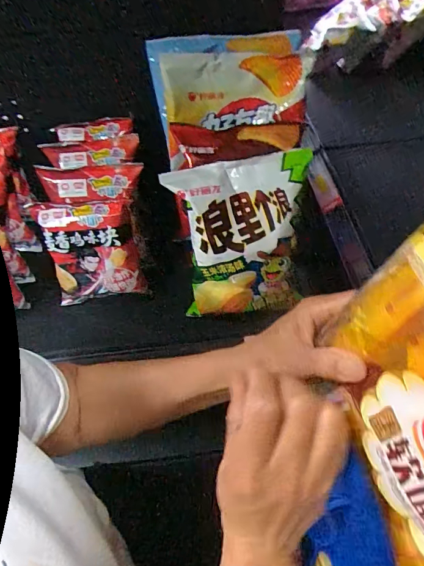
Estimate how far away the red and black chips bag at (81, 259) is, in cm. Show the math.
Endpoints: (51, 202), (74, 305)
Physical span ≈ 14.5 cm
Apparent span = √((74 - 51)² + (305 - 202)²) = 106 px
Focal length ≈ 400 px
Distance = focal length × physical span / apparent span = 400 × 14.5 / 106 = 54.7 cm
